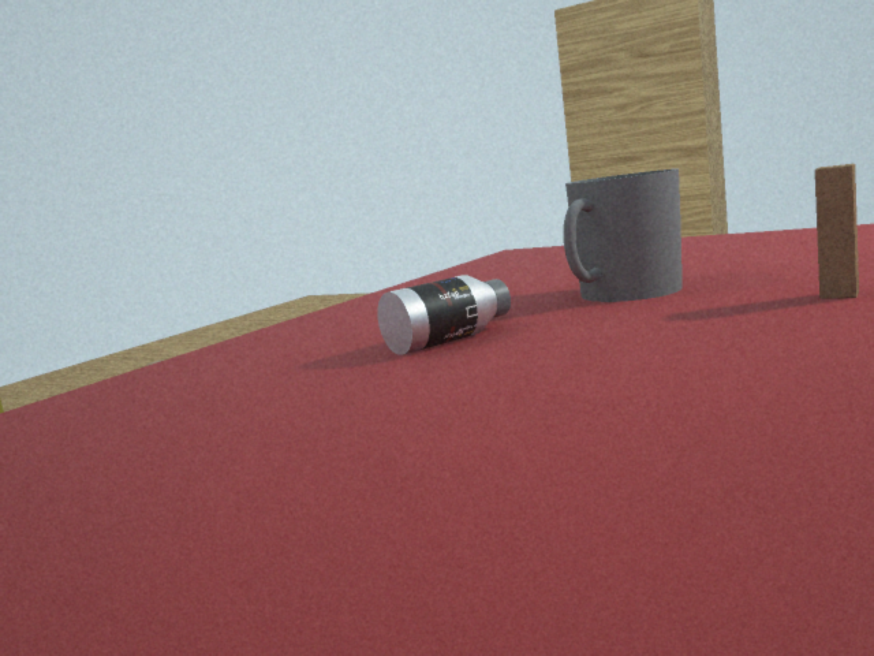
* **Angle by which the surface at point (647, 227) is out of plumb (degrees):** 2
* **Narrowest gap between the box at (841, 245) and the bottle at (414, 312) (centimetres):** 23
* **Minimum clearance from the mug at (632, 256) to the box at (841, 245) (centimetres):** 12
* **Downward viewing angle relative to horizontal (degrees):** 11
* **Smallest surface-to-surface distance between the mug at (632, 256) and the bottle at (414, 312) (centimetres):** 7
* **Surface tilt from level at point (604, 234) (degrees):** 88
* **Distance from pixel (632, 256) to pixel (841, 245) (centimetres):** 16
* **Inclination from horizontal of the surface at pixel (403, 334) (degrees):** 90
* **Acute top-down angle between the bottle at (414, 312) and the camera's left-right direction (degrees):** 35
